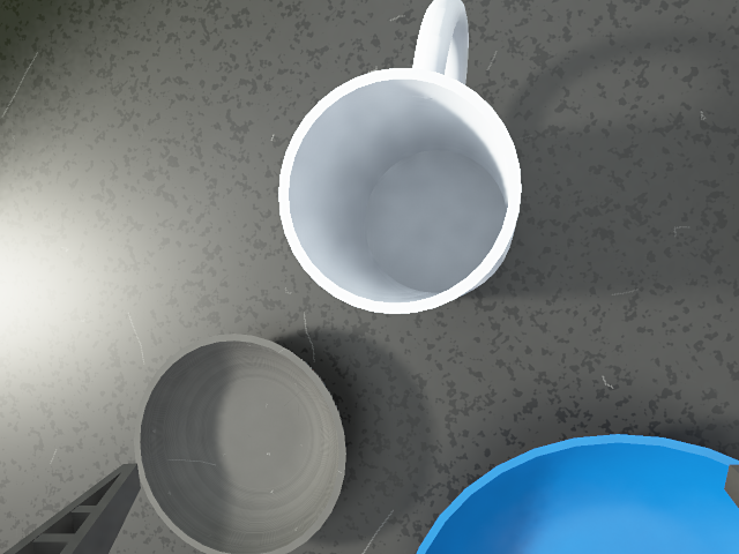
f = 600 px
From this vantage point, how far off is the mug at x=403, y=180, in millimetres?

263 mm.

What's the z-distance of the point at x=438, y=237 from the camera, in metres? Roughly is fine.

0.26 m.

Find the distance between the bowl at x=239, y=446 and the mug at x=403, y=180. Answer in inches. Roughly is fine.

6 in.

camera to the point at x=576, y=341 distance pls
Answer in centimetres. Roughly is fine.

25 cm.

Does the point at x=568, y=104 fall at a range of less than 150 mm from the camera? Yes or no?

No.

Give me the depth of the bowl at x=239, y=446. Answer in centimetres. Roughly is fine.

28 cm.

